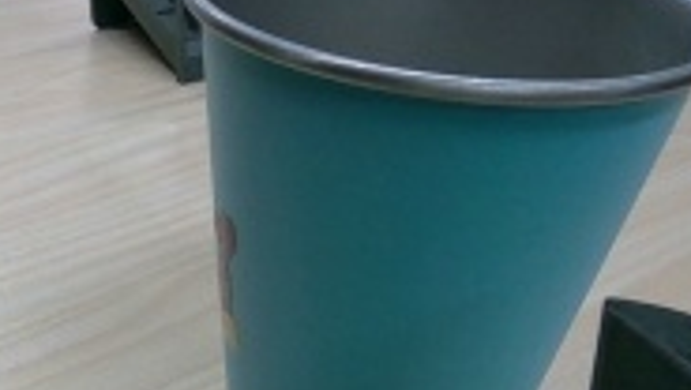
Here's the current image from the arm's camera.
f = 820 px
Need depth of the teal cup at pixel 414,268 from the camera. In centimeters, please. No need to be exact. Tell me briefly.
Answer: The teal cup at pixel 414,268 sits about 12 cm away.
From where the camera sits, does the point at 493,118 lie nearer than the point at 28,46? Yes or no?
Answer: Yes.
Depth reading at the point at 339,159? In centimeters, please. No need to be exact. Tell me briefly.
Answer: The camera is 12 cm from the point at 339,159.
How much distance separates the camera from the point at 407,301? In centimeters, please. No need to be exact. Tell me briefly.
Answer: Close to 13 cm.
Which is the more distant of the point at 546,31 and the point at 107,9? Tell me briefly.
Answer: The point at 107,9 is more distant.
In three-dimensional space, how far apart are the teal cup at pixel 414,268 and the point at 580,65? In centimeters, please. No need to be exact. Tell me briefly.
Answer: It comes to 7 cm.
